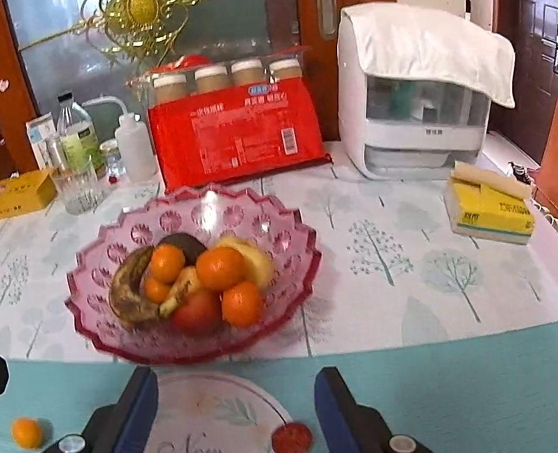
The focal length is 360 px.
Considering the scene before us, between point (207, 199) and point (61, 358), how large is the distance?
276mm

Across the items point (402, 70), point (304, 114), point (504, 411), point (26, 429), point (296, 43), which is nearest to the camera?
point (26, 429)

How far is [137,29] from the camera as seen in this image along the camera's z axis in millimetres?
602

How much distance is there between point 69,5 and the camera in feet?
1.814

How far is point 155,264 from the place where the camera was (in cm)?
36.0

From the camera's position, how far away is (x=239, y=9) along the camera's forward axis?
2.026 feet

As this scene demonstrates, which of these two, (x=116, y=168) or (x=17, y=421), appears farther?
(x=116, y=168)

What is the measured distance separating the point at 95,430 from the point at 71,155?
68.5 cm

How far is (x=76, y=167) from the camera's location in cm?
63.0

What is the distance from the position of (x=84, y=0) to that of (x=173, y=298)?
664 millimetres

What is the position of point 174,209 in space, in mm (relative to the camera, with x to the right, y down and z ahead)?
(-139, -25, 468)

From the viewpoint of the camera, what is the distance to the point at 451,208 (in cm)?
51.0

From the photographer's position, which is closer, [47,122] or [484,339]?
[484,339]

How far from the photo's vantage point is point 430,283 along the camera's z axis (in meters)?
0.416

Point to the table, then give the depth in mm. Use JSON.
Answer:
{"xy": [440, 364], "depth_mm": 326}

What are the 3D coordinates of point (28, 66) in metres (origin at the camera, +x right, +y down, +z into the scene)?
(-0.533, -0.386, 0.600)

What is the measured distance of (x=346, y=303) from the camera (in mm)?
397

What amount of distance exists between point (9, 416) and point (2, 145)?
1.788 metres
